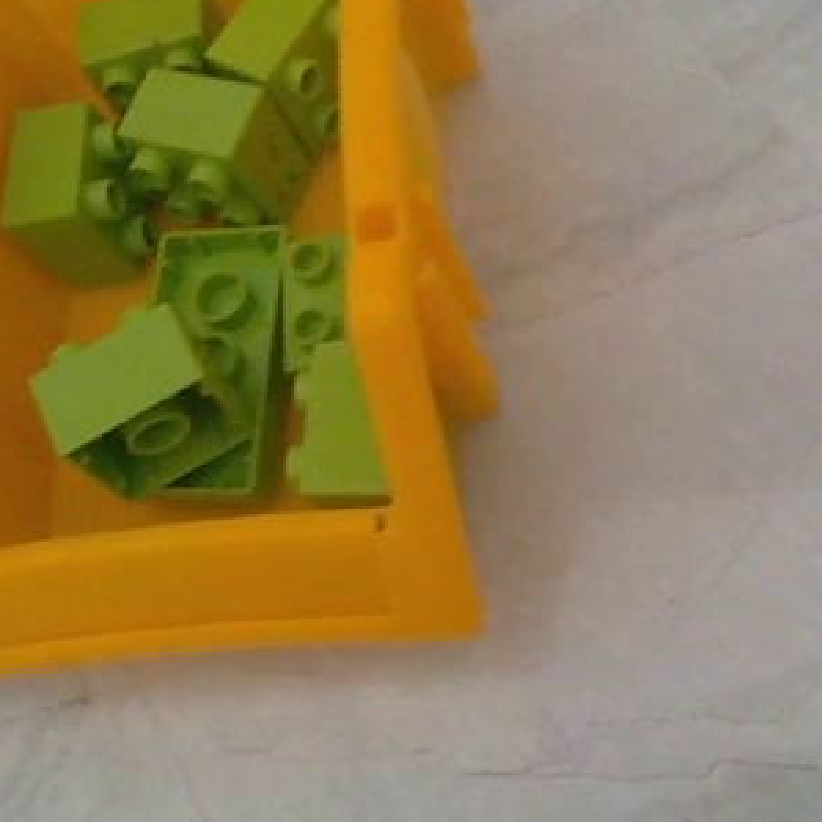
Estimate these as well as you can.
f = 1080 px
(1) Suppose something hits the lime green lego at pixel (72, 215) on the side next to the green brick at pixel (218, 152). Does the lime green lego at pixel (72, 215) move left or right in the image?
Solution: Left.
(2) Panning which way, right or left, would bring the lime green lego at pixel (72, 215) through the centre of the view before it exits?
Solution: Left.
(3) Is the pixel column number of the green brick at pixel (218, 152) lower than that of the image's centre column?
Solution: Yes.
